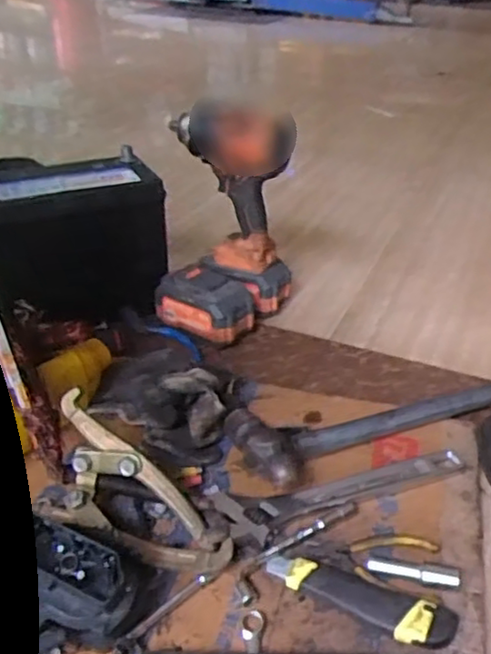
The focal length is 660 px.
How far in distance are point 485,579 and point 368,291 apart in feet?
1.802

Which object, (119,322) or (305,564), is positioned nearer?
(305,564)

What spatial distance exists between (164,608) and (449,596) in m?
0.244

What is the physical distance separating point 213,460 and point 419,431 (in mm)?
235

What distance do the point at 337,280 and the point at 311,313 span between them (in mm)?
112

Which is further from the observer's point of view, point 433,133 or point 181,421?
point 433,133

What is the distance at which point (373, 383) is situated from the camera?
84.9 cm

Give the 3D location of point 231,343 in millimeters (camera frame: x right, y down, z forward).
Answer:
(-19, 23, 902)

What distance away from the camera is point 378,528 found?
0.636m

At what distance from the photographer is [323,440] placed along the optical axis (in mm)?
691

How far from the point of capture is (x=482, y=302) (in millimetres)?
1036

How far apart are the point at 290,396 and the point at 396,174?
0.896 meters

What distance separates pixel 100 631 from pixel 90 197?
53.0cm

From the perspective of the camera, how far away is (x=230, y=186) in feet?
2.899

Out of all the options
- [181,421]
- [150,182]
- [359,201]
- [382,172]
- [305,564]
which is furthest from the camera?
[382,172]

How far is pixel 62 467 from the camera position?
0.641 metres

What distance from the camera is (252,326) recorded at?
0.924 meters

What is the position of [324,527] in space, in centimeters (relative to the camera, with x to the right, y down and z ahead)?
(7.5, 19.0, 62.6)

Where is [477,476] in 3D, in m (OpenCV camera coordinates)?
(0.243, 0.156, 0.687)

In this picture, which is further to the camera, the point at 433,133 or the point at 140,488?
the point at 433,133

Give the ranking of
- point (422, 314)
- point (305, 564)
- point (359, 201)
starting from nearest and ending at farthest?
point (305, 564)
point (422, 314)
point (359, 201)

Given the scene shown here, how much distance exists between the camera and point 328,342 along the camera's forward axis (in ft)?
3.017

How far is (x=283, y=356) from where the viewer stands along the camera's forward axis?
895 mm
